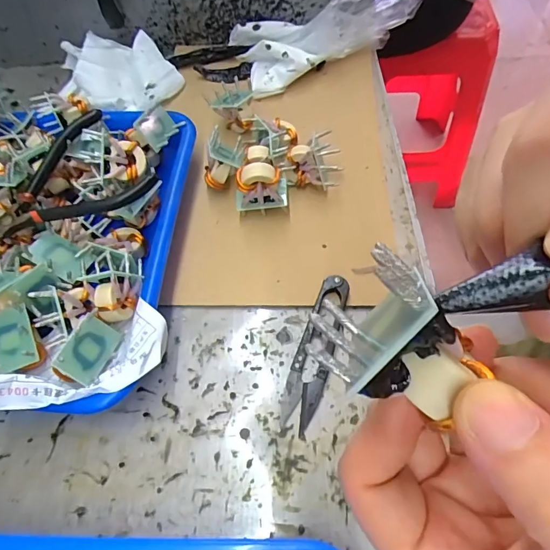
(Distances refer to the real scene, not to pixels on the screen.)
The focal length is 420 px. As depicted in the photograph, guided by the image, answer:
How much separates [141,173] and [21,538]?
8.87 inches

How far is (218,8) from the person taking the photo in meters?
0.41

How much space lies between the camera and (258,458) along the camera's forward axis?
0.803 feet

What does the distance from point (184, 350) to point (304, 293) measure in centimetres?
9.1

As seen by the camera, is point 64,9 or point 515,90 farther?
point 515,90

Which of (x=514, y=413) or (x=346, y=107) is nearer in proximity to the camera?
(x=514, y=413)

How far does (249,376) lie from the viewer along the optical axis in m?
0.27

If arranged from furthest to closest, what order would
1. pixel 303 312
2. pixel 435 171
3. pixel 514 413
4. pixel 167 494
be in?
pixel 435 171, pixel 303 312, pixel 167 494, pixel 514 413

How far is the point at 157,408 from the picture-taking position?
0.26 m

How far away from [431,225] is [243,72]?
921 mm

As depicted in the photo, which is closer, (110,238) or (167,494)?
(167,494)

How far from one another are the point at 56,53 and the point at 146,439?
1.360 ft

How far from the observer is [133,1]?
404 mm

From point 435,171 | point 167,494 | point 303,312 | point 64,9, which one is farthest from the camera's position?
point 435,171

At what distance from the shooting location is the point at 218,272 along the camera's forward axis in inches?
12.04

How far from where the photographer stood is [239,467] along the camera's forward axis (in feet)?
0.80

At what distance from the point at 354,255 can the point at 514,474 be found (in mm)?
235

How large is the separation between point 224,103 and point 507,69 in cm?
137.5

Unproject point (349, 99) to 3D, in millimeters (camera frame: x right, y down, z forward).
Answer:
(73, -173, 414)

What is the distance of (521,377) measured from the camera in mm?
110

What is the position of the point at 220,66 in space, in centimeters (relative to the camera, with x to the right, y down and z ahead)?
(-5.5, -20.9, 42.0)

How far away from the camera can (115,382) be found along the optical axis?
0.24m

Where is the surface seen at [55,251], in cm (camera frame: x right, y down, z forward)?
(-15.1, -1.6, 28.6)
